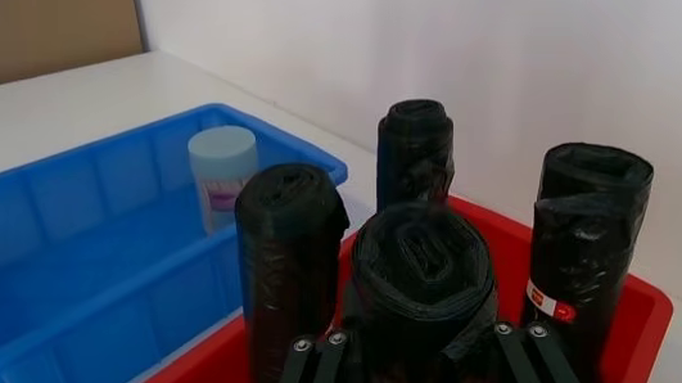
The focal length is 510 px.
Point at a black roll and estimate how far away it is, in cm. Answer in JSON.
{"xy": [414, 169], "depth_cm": 26.0}
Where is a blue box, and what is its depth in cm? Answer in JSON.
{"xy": [86, 276], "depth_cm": 36.8}
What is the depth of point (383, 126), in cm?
27.0
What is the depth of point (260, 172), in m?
0.201
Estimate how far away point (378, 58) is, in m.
0.495
